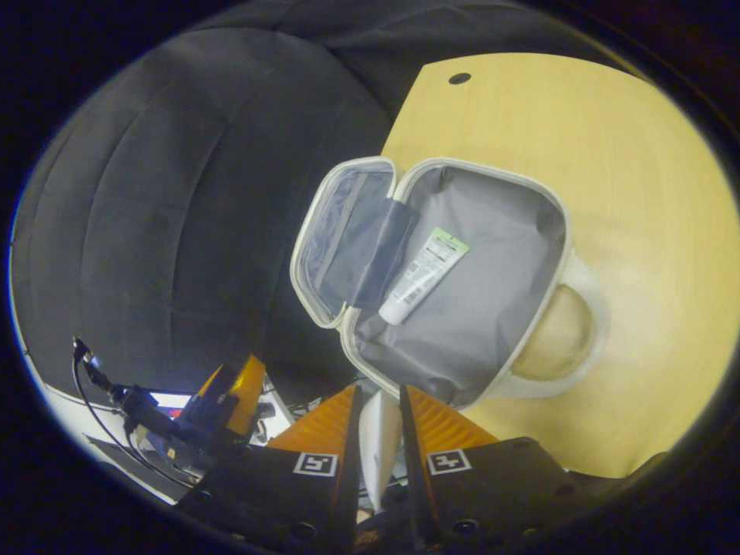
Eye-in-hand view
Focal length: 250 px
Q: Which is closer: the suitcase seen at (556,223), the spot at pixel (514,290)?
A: the suitcase seen at (556,223)
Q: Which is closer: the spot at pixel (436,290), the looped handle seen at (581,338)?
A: the looped handle seen at (581,338)
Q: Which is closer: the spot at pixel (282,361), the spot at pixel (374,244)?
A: the spot at pixel (374,244)
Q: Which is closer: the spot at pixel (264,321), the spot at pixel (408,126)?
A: the spot at pixel (408,126)
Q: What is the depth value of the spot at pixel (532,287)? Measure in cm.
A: 19.5 cm
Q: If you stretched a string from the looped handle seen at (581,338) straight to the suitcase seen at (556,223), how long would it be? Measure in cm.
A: 13.2 cm
